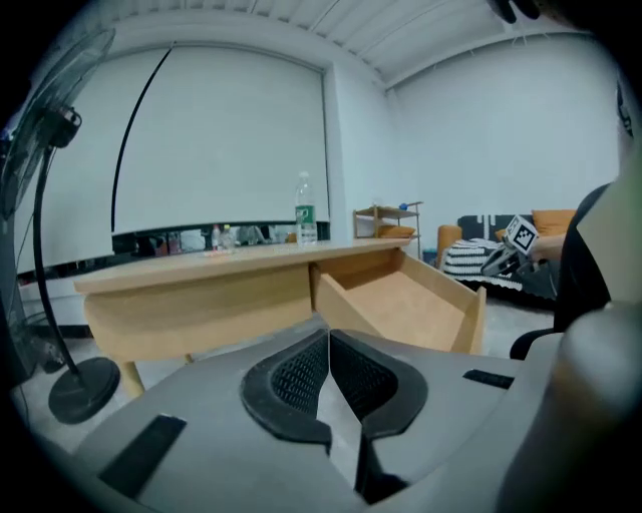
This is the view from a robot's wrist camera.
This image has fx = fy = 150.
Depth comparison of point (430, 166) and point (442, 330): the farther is point (430, 166).
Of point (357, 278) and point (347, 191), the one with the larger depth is point (347, 191).
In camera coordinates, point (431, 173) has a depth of 57 in.
